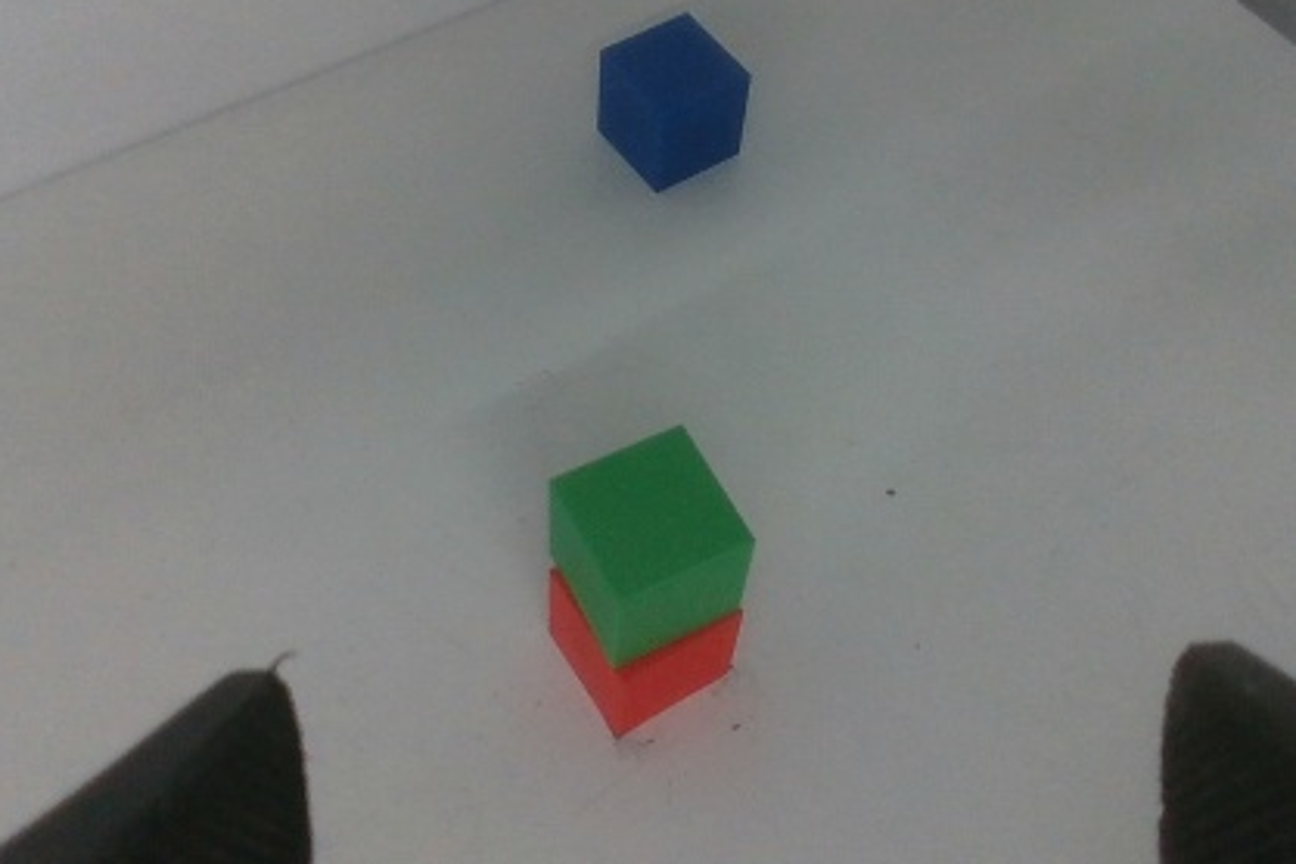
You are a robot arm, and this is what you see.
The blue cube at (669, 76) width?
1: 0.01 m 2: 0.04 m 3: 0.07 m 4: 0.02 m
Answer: 3
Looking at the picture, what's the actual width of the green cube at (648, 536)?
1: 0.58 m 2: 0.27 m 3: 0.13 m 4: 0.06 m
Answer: 4
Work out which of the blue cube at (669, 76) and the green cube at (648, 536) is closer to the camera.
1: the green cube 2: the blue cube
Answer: 1
